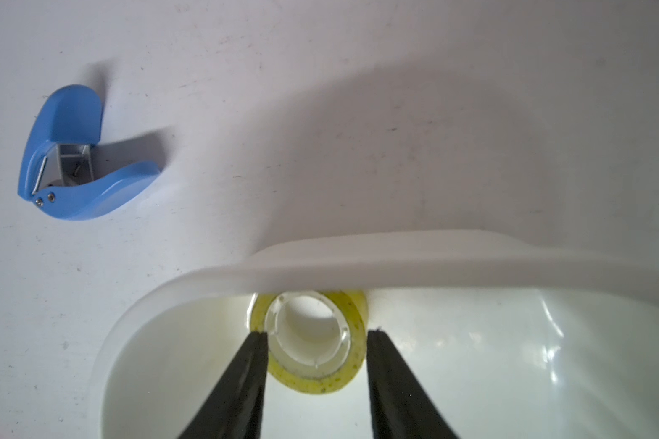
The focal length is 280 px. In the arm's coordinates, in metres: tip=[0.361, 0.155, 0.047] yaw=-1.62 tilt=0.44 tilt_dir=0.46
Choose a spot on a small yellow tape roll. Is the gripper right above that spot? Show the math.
Small yellow tape roll: pixel (351, 299)
Going straight down, the gripper lands at: (327, 307)
Offset right in the image: about 0.011 m
Offset up in the image: about 0.010 m
Image right, in the arm's axes = (cos(yaw), sin(yaw)) = (cos(-1.62), sin(-1.62)) = (-0.049, -0.999)
Image up, in the arm's axes = (-sin(yaw), cos(yaw)) = (0.999, -0.049)
Move = offset right * image right + offset up * image up = 0.011 * (-0.049, -0.999) + 0.010 * (0.999, -0.049) = (0.009, -0.011) m
Target = tip + move = (0.361, 0.155) + (0.009, -0.011) = (0.370, 0.144) m
Length of the move = sqrt(0.009^2 + (-0.011)^2) = 0.014 m
Lined up (within 0.02 m)? 0.014 < 0.02, so yes
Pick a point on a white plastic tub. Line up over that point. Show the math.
White plastic tub: pixel (536, 338)
Going straight down, the gripper lands at: (327, 307)
Offset right in the image: about 0.080 m
Offset up in the image: about -0.006 m
Image right, in the arm's axes = (cos(yaw), sin(yaw)) = (cos(-1.62), sin(-1.62)) = (-0.049, -0.999)
Image up, in the arm's axes = (-sin(yaw), cos(yaw)) = (0.999, -0.049)
Move = offset right * image right + offset up * image up = 0.080 * (-0.049, -0.999) + (-0.006) * (0.999, -0.049) = (-0.010, -0.080) m
Target = tip + move = (0.361, 0.155) + (-0.010, -0.080) = (0.351, 0.075) m
Length of the move = sqrt((-0.010)^2 + (-0.080)^2) = 0.081 m
Lined up already (within 0.02 m)? 0.081 >= 0.02, so no
